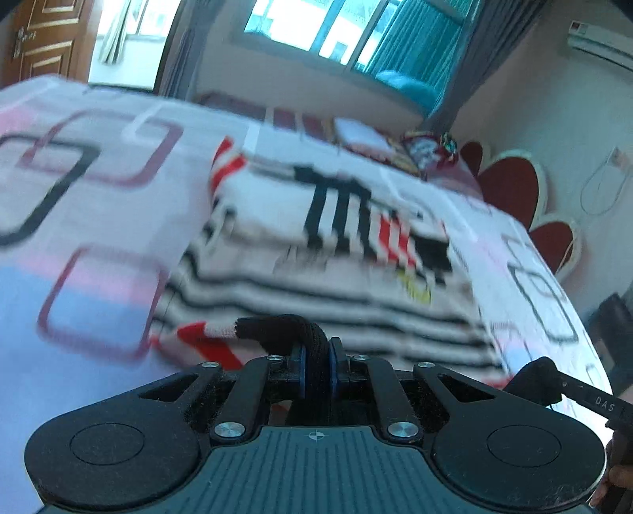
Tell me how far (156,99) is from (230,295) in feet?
1.947

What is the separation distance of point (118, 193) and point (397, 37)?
3652 millimetres

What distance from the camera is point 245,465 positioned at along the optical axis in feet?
0.161

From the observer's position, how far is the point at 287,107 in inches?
72.48

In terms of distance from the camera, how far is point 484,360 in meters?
0.347

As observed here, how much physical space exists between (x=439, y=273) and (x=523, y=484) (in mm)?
437

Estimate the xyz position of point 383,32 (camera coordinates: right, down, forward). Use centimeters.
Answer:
(75.2, -277.4, 247.9)

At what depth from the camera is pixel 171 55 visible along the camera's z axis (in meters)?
1.341

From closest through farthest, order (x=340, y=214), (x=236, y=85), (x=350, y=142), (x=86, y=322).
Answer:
(x=86, y=322), (x=340, y=214), (x=350, y=142), (x=236, y=85)

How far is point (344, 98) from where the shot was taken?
185.6cm

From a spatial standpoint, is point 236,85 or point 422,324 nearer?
point 422,324

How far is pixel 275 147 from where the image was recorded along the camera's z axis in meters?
0.560

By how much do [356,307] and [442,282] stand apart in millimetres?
192

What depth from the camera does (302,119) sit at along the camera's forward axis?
1.837m

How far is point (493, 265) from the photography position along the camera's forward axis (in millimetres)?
617

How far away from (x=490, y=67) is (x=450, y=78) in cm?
39.5

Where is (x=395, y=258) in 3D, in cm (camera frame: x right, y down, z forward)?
(10.6, -2.2, 39.8)

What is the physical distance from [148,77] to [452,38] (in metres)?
3.493

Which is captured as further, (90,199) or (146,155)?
(146,155)

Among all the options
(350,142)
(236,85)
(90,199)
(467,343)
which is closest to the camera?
(90,199)

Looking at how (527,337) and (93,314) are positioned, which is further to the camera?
(527,337)

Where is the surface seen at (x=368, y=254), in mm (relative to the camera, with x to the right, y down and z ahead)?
(65, -25, 380)

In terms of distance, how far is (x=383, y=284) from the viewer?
37.2 cm
